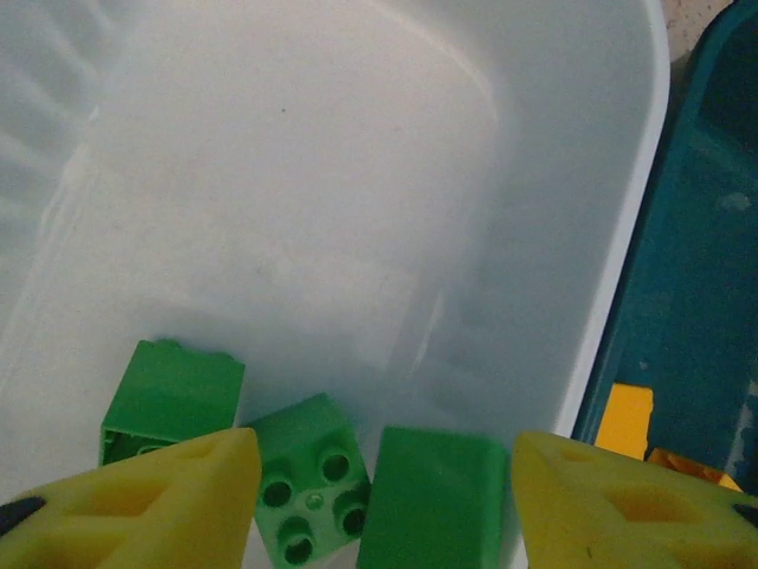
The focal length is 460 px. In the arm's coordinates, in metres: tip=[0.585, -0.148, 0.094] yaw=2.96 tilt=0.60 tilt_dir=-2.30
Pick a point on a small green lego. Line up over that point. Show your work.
Small green lego: pixel (314, 486)
Where the gripper would land: (337, 407)
Error right in the image ≈ -0.008 m
Error up in the image ≈ -0.018 m
Image right, in the arm's axes = (cos(yaw), sin(yaw)) = (cos(2.96), sin(2.96)) = (-0.984, 0.181)
Image up, in the arm's axes = (-sin(yaw), cos(yaw)) = (-0.181, -0.984)
Move = error right × image right + error up × image up = -0.008 × (-0.984, 0.181) + (-0.018) × (-0.181, -0.984) = (0.011, 0.016) m
New position = tip + move = (0.585, -0.148) + (0.011, 0.016) = (0.596, -0.132) m
Length of the move = √(0.011² + 0.016²) = 0.019 m
Lined up before moving (within 0.02 m)? 0.019 < 0.02, so yes
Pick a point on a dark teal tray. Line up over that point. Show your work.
Dark teal tray: pixel (680, 338)
Where the gripper would land: (337, 407)
Error right in the image ≈ 0.165 m
Error up in the image ≈ 0.013 m
Image right, in the arm's axes = (cos(yaw), sin(yaw)) = (cos(2.96), sin(2.96)) = (-0.984, 0.181)
Image up, in the arm's axes = (-sin(yaw), cos(yaw)) = (-0.181, -0.984)
Move = error right × image right + error up × image up = 0.165 × (-0.984, 0.181) + 0.013 × (-0.181, -0.984) = (-0.165, 0.017) m
New position = tip + move = (0.585, -0.148) + (-0.165, 0.017) = (0.420, -0.131) m
Length of the move = √((-0.165)² + 0.017²) = 0.166 m
Lined up before moving (within 0.02 m)? 0.166 ≥ 0.02, so no
